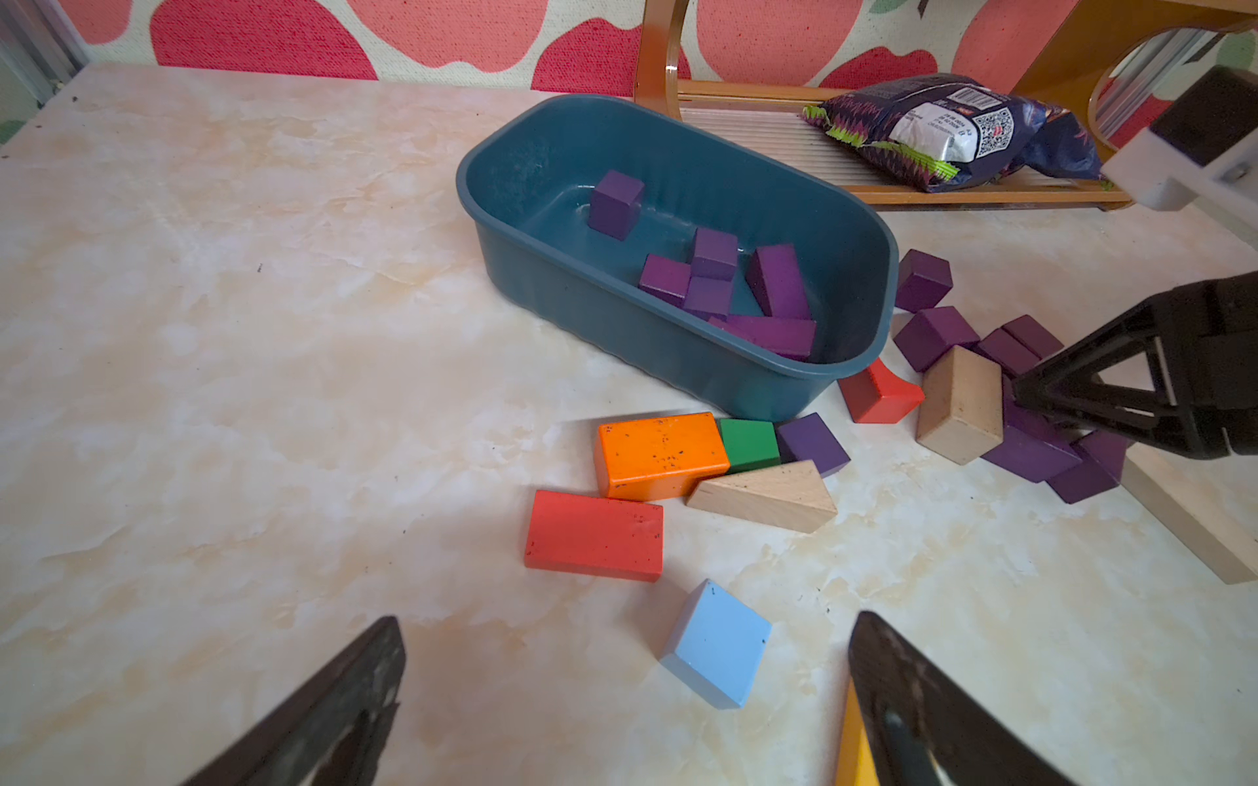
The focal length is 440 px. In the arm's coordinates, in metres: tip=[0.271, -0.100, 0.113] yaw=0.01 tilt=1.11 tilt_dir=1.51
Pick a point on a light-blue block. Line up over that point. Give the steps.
Light-blue block: at (715, 642)
Spot straight below the gripper: (586, 678)
Gap right in the picture ~ 0.045 m
Gap up in the picture ~ 0.009 m
Picture right, in the arm's axes = (cos(yaw), sin(yaw)) = (cos(0.01), sin(0.01)) = (1.000, 0.010)
Picture up, in the arm's axes = (-sin(yaw), cos(yaw)) = (-0.010, 1.000)
Move = gap right * picture right + gap up * picture up = 0.045 * (1.000, 0.010) + 0.009 * (-0.010, 1.000) = (0.045, 0.009) m
New position = tip + move = (0.271, -0.100) + (0.045, 0.009) = (0.316, -0.091) m
Length of the move = sqrt(0.045**2 + 0.009**2) = 0.046 m
Lined up to begin with (within 0.02 m)? 0.046 >= 0.02, so no
